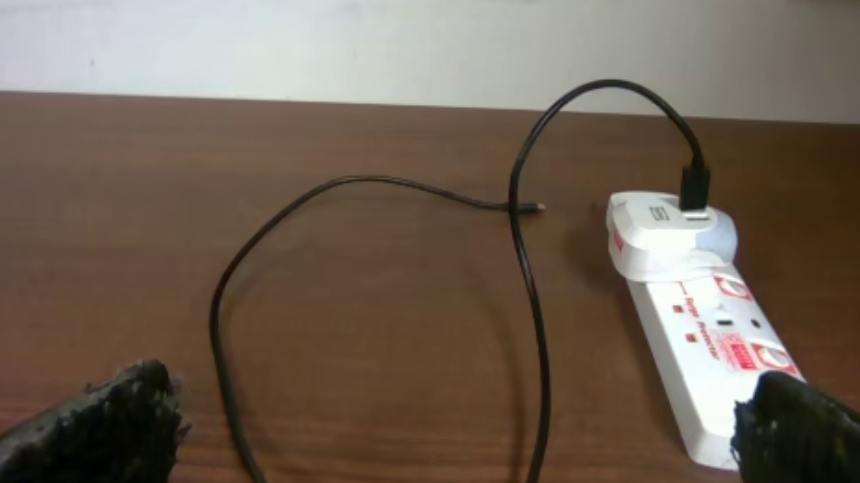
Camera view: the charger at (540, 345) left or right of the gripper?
Right.

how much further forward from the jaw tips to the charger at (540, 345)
19.9 centimetres.

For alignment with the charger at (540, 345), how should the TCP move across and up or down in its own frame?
Right 4.1 centimetres, down 15.8 centimetres.

